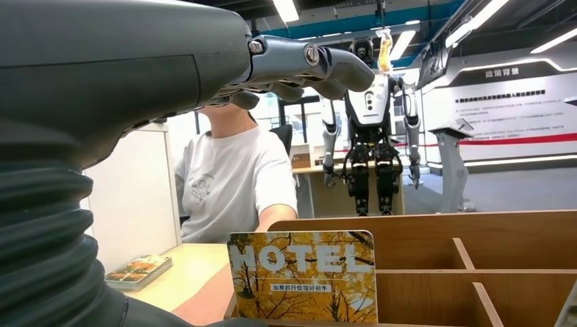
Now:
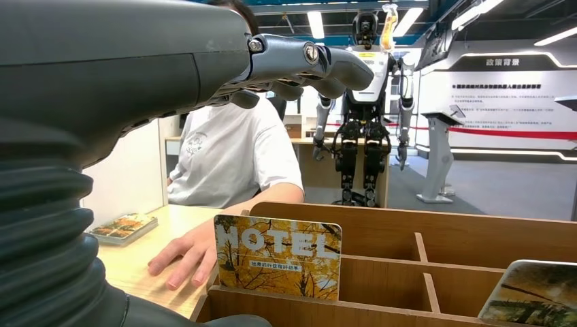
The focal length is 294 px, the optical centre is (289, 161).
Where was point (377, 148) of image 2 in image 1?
[388, 169]
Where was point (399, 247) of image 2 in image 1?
[438, 257]
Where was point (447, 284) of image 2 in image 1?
[503, 293]
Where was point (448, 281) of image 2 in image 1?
[504, 290]
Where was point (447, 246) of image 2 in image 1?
[492, 250]
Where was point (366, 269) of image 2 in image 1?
[404, 284]
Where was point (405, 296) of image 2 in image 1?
[455, 313]
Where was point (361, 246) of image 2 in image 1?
[393, 260]
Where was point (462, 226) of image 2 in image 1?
[506, 226]
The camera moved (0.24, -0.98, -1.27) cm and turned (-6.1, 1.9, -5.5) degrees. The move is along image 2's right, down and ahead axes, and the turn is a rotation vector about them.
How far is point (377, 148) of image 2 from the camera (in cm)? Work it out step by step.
In image 1: (388, 169)
Lens distortion: small
Without the rotation = (388, 169) rotated by (6.1, -1.9, 5.5) degrees = (378, 147)
Shift in x = 378 - 377 = 1 px, too small to triangulate
Estimated depth ≈ 222.9 cm
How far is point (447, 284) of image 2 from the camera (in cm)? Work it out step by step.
In image 1: (503, 293)
Lens distortion: small
Without the rotation = (503, 293) rotated by (6.1, -1.9, 5.5) degrees = (469, 272)
Shift in x = 469 - 447 = 22 px
Pixels from centre = 469 - 289 = 180 px
Depth = (focal length · move right - pixels from centre · move ahead) / shift = (294 · 0.24 - 180 · (-1.27)) / 22 = (70.56 - (-228.6)) / 22 = 299.16 / 22 = 13.6 cm
